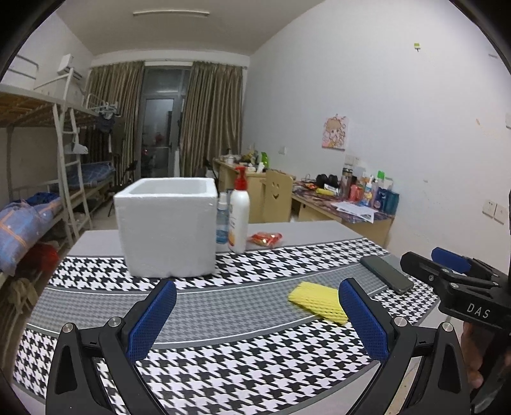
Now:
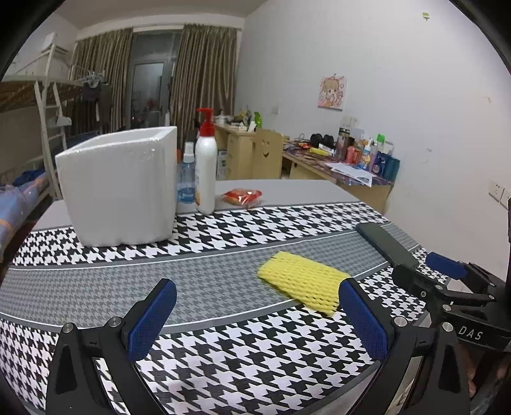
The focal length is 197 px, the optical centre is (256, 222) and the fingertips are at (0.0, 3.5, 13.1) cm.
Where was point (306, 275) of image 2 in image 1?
[324, 296]
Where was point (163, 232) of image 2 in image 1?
[209, 268]
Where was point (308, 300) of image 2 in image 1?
[327, 314]
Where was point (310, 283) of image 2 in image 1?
[328, 302]
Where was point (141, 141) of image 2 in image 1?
[199, 197]
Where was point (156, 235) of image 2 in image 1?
[203, 270]
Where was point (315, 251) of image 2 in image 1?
[328, 280]
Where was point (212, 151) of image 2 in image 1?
[246, 202]
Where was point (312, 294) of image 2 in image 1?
[330, 309]
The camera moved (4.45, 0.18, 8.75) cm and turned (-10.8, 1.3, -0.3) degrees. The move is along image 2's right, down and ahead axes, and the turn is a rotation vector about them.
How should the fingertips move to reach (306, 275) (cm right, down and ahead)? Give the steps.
In image 1: (324, 296)
Lens distortion: too large to triangulate
Estimated depth ≈ 23.3 cm
Right of the camera ≈ 6.1 cm
Down from the camera ≈ 6.6 cm
Offset = (right, down, depth) - fingertips = (6.1, 6.6, 23.3) - (0.0, 3.5, 13.1) = (6.1, 3.1, 10.2) cm
Between the fingers? no
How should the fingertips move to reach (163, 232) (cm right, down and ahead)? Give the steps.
In image 1: (209, 268)
Lens distortion: too large to triangulate
Estimated depth ≈ 27.1 cm
Right of the camera ≈ -13.9 cm
Down from the camera ≈ 1.6 cm
Offset = (right, down, depth) - fingertips = (-13.9, 1.6, 27.1) - (0.0, 3.5, 13.1) = (-13.9, -1.9, 14.0) cm
Between the fingers? no
